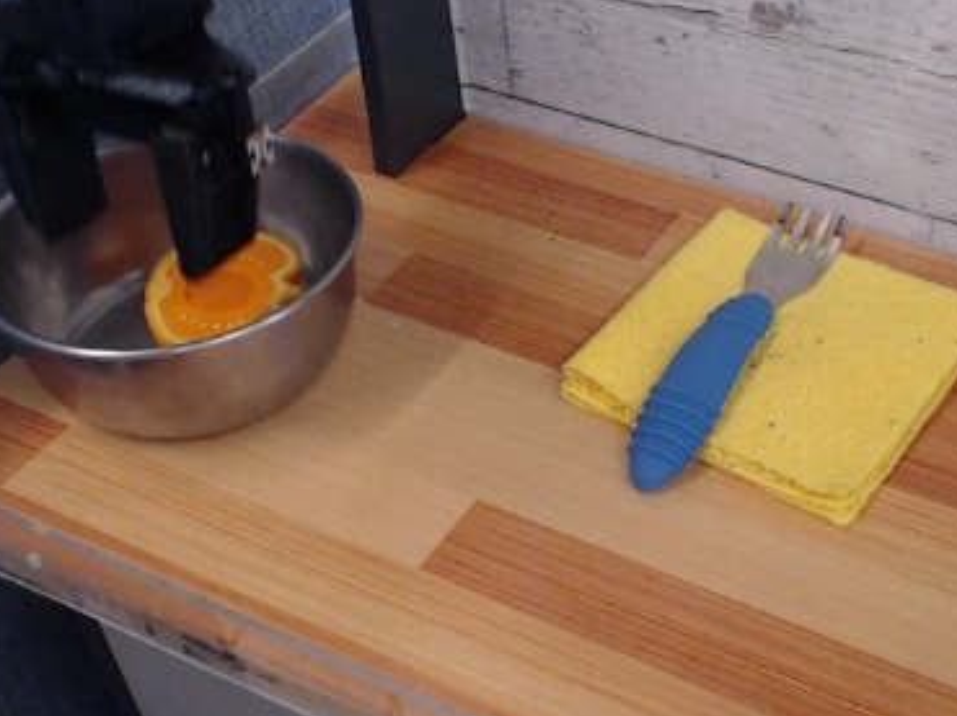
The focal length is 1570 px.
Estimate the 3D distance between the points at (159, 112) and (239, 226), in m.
0.041
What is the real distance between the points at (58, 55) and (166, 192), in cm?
4.5
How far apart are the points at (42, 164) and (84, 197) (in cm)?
2.1
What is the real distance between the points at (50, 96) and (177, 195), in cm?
5.2
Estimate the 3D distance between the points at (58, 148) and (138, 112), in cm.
4.4
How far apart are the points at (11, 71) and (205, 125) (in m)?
0.069
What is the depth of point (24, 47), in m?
0.432
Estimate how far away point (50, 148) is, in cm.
46.5
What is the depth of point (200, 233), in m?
0.442
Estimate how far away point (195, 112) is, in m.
0.425
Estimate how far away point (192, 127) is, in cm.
42.4
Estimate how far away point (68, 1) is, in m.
0.413
